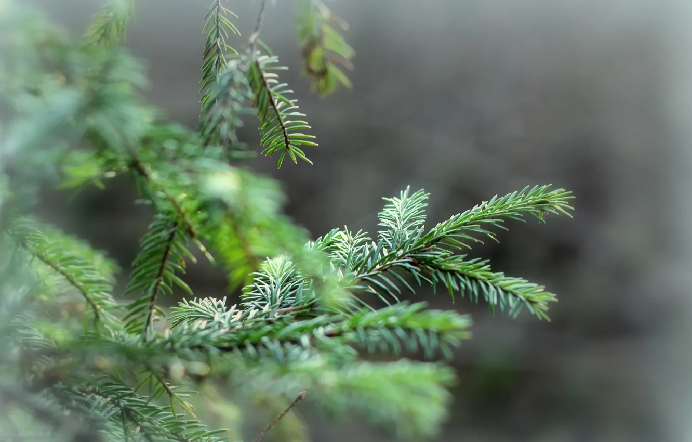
- depth from camera for the fir sprig at (157, 271)
I need it in centimeters. Return JSON.
- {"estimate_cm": 34.1}
- Determine the physical width of the fir sprig at (157, 271). I need it in centimeters. Return JSON.
- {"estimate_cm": 3.5}
